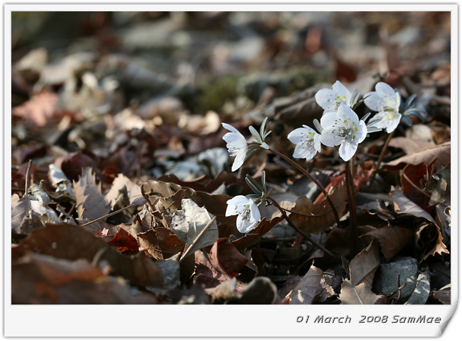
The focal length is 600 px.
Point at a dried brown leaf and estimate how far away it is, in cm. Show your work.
Pixel: (89, 250)
Edges: (30, 235), (162, 275)
Apparent span = sqrt((162 - 30)**2 + (275 - 235)**2) = 138 px
Physical span ~ 5.2 cm
Distance = focal length * physical span / apparent span = 600 * 5.2 / 138 = 22.6 cm
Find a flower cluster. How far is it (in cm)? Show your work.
Pixel: (310, 139)
Edges: (227, 201), (413, 96)
Apparent span = sqrt((413 - 227)**2 + (201 - 96)**2) = 214 px
Physical span ~ 8.9 cm
Distance = focal length * physical span / apparent span = 600 * 8.9 / 214 = 25.0 cm
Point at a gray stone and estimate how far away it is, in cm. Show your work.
Pixel: (392, 276)
Edges: (373, 289), (417, 265)
Apparent span = sqrt((417 - 373)**2 + (289 - 265)**2) = 50 px
Physical span ~ 2.3 cm
Distance = focal length * physical span / apparent span = 600 * 2.3 / 50 = 27.6 cm
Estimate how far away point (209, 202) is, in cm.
28.1
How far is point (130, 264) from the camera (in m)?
0.229
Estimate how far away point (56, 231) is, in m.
0.227
